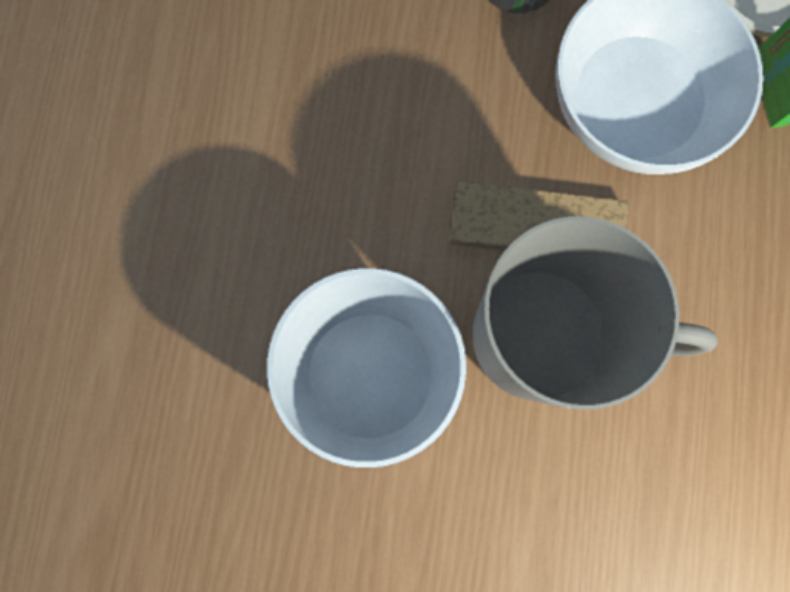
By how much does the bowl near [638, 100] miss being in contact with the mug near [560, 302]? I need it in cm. 6 centimetres
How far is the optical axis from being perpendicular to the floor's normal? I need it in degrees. 81 deg
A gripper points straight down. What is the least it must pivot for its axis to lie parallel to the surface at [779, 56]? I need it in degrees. 0 deg
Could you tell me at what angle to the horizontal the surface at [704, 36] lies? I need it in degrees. 57 deg
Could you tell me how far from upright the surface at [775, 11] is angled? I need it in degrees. 90 deg
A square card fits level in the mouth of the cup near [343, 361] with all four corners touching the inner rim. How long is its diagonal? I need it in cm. 9 centimetres
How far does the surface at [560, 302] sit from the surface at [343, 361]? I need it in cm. 13 centimetres
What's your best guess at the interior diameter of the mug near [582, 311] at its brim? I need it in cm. 9 centimetres
